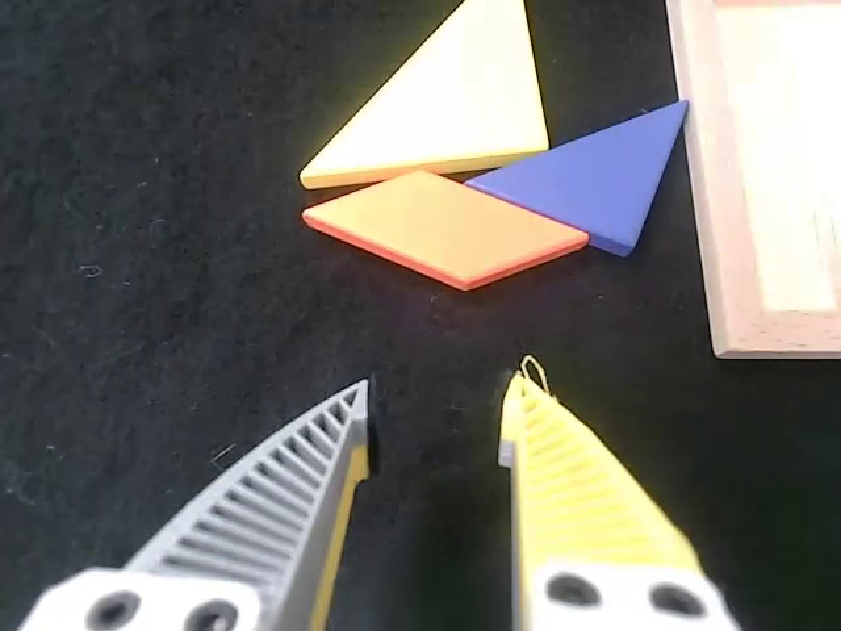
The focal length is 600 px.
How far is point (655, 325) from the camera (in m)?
0.151
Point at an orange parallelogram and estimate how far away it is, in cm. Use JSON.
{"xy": [442, 226], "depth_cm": 15.6}
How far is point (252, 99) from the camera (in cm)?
17.8
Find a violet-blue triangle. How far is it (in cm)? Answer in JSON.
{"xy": [597, 178], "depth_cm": 15.9}
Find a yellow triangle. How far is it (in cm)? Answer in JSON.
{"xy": [447, 107], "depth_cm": 16.7}
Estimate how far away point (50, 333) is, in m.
0.162
